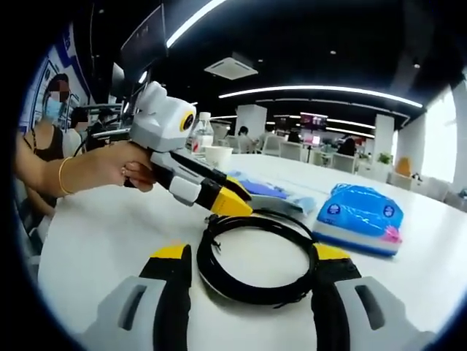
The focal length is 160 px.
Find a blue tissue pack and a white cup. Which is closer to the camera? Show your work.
Blue tissue pack: pixel (357, 219), depth ≈ 15.2 cm
White cup: pixel (217, 155), depth ≈ 36.1 cm
Comparison: 15.2 < 36.1
Answer: blue tissue pack
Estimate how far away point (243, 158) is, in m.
0.864
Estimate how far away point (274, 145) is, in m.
2.974
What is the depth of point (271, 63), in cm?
290.8
